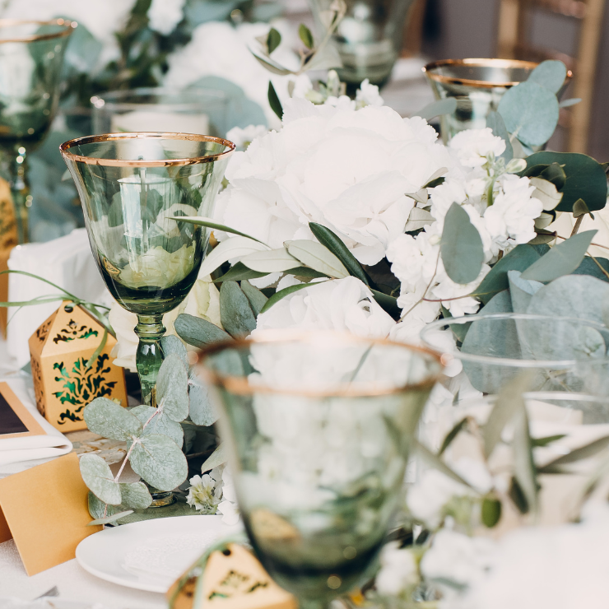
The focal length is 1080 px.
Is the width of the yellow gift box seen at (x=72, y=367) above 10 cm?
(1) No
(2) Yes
1
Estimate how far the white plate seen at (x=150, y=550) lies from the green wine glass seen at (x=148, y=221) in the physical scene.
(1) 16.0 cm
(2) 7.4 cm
1
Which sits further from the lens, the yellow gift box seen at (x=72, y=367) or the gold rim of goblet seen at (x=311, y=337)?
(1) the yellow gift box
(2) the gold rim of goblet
1
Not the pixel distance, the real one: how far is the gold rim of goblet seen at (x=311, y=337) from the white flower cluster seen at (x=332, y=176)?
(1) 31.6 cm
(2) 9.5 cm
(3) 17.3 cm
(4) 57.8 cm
3
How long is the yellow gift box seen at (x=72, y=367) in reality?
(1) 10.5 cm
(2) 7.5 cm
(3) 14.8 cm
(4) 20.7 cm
2
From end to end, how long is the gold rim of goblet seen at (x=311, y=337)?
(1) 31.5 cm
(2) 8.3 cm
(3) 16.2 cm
2
